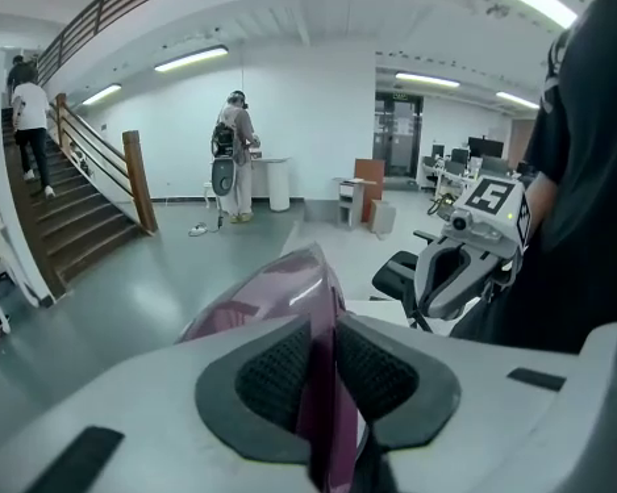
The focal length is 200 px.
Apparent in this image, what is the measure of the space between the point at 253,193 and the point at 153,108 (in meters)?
2.454

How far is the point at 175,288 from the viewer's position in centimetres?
139.7

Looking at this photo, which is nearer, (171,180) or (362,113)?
(362,113)

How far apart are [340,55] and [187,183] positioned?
321.8cm

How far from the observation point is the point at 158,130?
266.6 cm

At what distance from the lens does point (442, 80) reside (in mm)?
2201

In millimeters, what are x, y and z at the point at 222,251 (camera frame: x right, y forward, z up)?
(-826, 1854, -62)

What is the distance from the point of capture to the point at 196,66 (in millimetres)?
2138

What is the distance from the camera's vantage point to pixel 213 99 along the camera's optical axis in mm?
2409

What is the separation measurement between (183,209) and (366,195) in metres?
2.925

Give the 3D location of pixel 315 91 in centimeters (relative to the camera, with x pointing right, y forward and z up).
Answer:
(7.1, 228.3, 217.3)

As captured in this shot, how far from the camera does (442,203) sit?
10.275 ft

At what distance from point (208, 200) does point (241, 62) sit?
7.216 ft

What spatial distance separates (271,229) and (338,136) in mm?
1677

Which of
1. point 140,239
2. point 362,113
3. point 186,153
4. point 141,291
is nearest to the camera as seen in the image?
point 141,291

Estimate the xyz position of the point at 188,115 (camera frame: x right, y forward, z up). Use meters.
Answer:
(-1.991, 2.538, 2.074)

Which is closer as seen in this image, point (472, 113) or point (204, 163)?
point (204, 163)

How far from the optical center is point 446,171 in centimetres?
336.1

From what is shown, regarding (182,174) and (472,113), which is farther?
(472,113)

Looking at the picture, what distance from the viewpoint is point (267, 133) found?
8.635 feet

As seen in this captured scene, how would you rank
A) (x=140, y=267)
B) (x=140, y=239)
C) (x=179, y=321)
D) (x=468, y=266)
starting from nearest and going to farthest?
(x=468, y=266)
(x=179, y=321)
(x=140, y=267)
(x=140, y=239)

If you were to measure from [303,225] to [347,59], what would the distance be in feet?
8.311

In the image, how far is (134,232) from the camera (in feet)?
6.799
